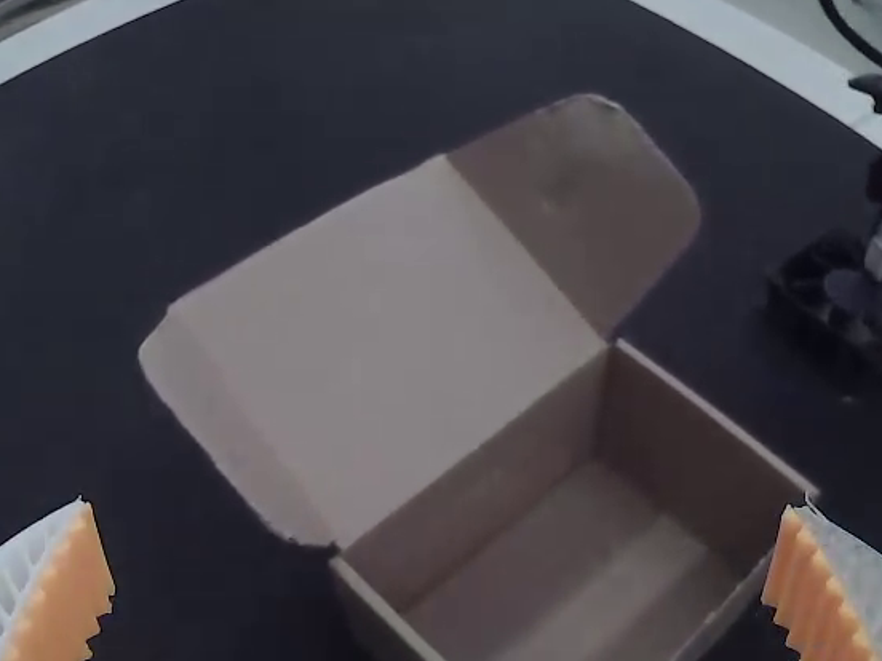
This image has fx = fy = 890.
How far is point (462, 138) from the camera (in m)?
0.671
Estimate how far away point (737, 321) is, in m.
0.539
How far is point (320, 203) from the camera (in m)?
0.625
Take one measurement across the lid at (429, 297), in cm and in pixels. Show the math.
True span: about 12.3 cm
Edges: (355, 199), (517, 414)
Span in pixels = sqrt((517 - 355)^2 + (414 - 199)^2) = 269 px
